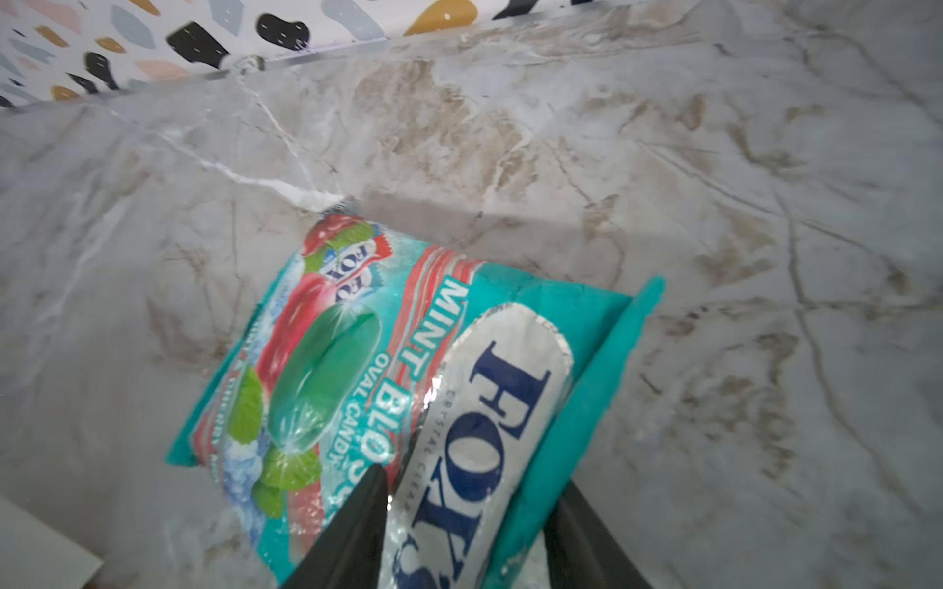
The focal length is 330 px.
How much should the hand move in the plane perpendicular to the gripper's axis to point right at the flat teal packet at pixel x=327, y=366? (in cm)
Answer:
left 4.3 cm, up 1.9 cm
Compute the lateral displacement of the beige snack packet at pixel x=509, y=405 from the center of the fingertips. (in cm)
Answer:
This image doesn't seem to have a beige snack packet in it.
